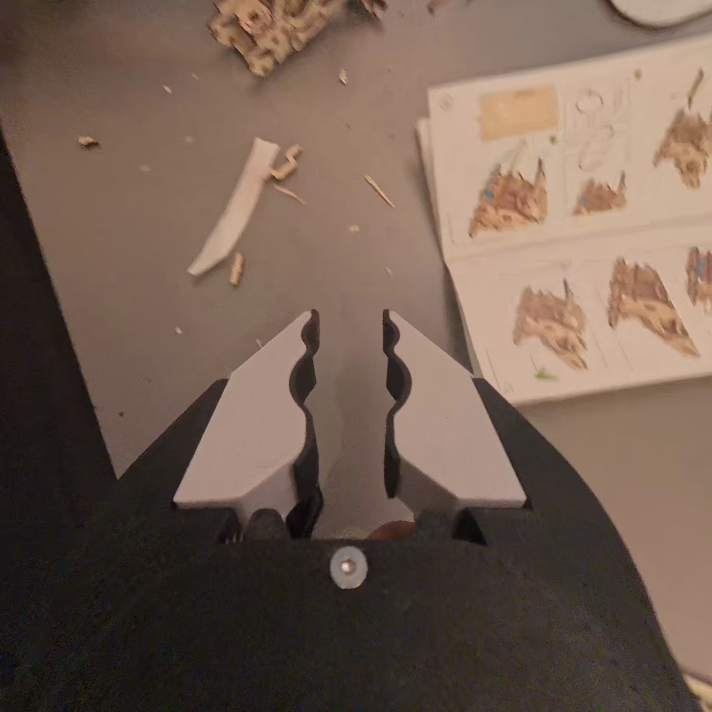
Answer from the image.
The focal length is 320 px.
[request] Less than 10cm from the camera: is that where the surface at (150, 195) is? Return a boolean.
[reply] False
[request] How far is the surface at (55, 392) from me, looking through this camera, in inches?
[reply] 7.3in.
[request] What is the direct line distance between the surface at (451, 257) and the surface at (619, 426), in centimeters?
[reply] 12.7cm.
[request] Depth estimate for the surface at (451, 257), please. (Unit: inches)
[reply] 7.3in.
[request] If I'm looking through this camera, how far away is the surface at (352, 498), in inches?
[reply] 6.8in.
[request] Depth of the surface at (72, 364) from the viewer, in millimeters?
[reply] 188mm.
